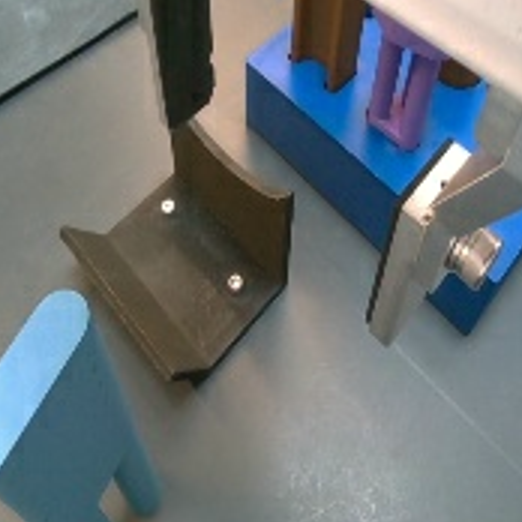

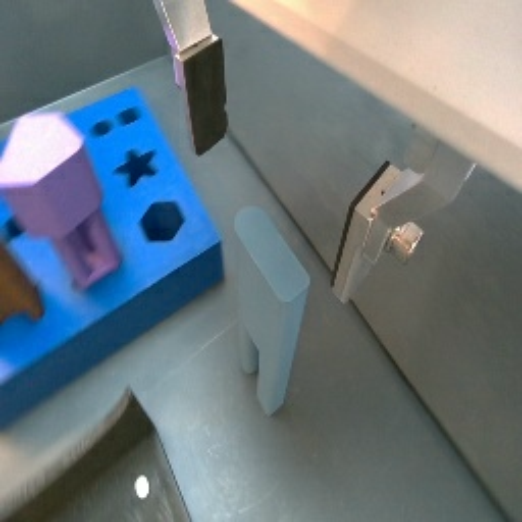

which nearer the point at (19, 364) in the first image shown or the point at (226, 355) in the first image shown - The point at (19, 364) in the first image shown
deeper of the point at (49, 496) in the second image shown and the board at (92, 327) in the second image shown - The board at (92, 327) in the second image shown
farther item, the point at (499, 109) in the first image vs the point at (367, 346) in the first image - The point at (367, 346) in the first image
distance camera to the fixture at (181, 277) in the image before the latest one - 13 in
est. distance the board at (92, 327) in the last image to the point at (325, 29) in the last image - 10 in
